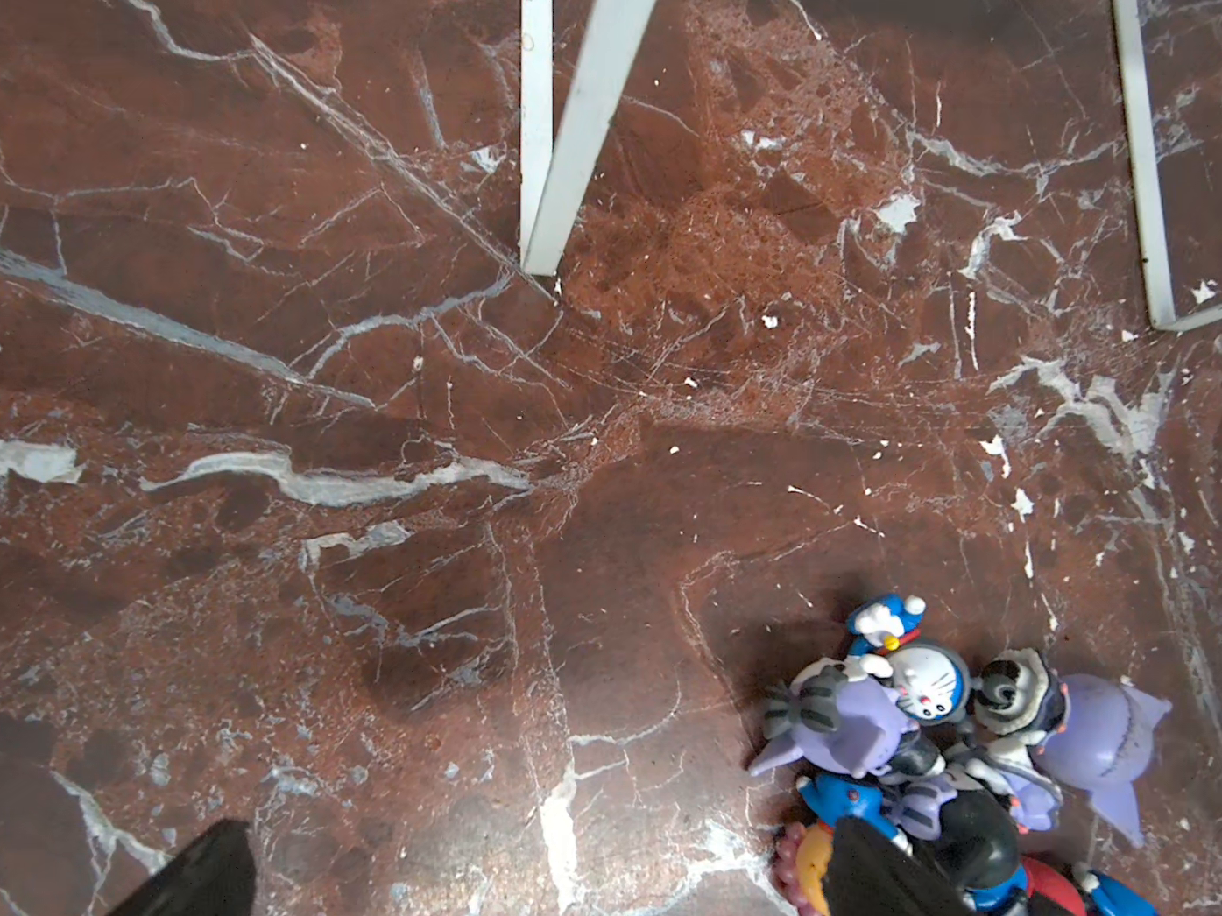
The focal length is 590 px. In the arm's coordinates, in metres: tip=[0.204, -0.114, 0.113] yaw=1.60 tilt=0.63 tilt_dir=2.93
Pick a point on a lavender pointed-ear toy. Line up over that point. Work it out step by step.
Lavender pointed-ear toy: at (1094, 755)
Spot straight below the gripper: (479, 726)
Error right in the picture ≈ 0.211 m
Error up in the picture ≈ -0.011 m
Picture right, in the arm's axes = (cos(yaw), sin(yaw)) = (cos(1.60), sin(1.60)) = (-0.029, 1.000)
Picture up, in the arm's axes = (-sin(yaw), cos(yaw)) = (-1.000, -0.029)
Move = error right × picture right + error up × picture up = 0.211 × (-0.029, 1.000) + (-0.011) × (-1.000, -0.029) = (0.005, 0.211) m
New position = tip + move = (0.204, -0.114) + (0.005, 0.211) = (0.209, 0.097) m
Length of the move = √(0.005² + 0.211²) = 0.211 m
Lined up already (within 0.02 m)? 0.211 ≥ 0.02, so no
